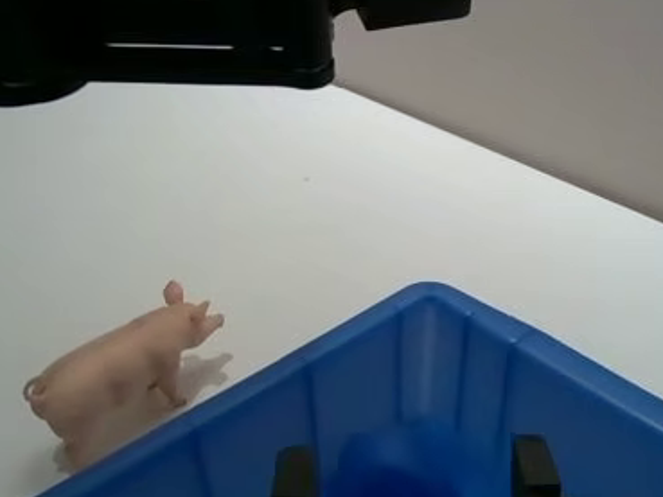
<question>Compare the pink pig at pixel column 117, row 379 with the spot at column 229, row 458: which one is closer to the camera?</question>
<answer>the spot at column 229, row 458</answer>
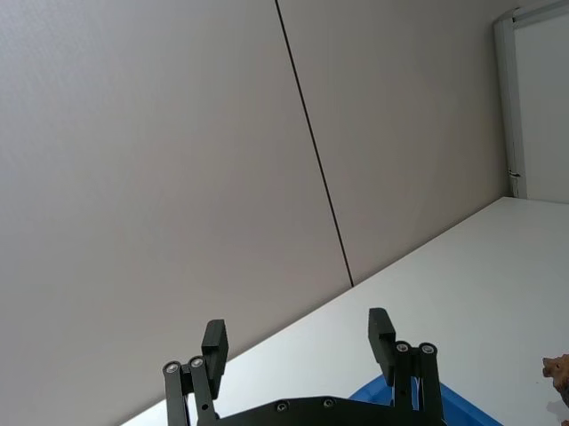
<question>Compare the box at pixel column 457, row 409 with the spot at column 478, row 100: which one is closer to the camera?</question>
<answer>the box at pixel column 457, row 409</answer>
